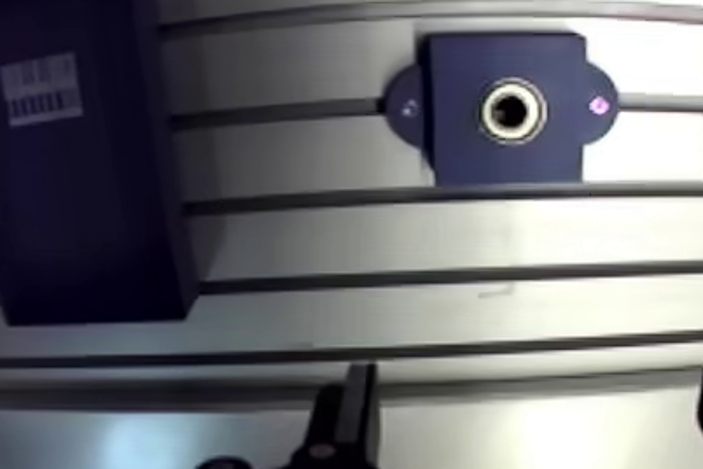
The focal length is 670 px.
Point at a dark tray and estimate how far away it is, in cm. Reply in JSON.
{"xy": [81, 226], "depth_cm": 35.2}
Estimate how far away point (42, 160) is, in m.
0.33
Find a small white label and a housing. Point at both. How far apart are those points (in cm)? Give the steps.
Small white label: at (39, 91), depth ≈ 31.2 cm
Housing: at (453, 111), depth ≈ 31.2 cm
Difference in the image plane ≈ 22.6 cm
Depth difference = 31.2 - 31.2 = 0.0 cm
Distance = sqrt(difference in the image plane^2 + depth difference^2) = sqrt(22.6^2 + 0.0^2) = 22.6 cm
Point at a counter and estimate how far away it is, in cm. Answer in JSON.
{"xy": [562, 244], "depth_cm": 37.4}
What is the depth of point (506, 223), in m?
0.37
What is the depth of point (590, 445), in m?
0.44
